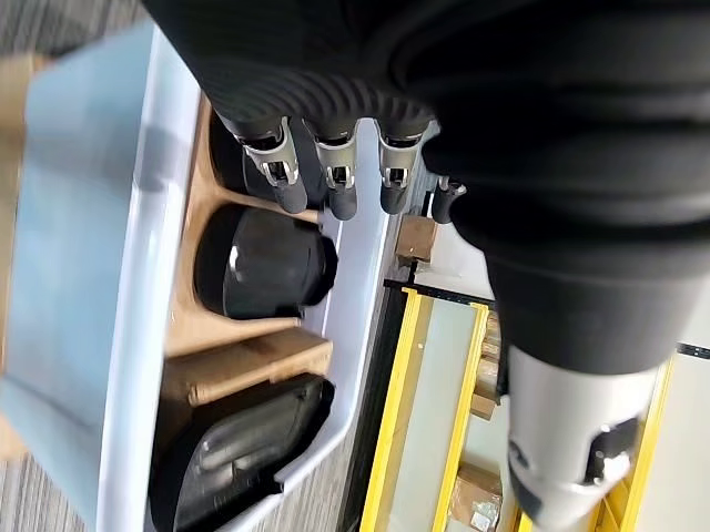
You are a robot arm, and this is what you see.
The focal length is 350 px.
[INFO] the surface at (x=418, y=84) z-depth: 6.0 cm
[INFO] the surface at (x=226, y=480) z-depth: 33.7 cm
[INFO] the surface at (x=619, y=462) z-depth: 6.5 cm
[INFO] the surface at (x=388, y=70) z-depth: 6.3 cm
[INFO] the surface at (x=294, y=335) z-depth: 47.2 cm
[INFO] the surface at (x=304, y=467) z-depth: 44.3 cm
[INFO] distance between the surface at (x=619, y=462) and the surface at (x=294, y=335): 43.2 cm
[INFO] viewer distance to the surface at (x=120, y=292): 20.0 cm
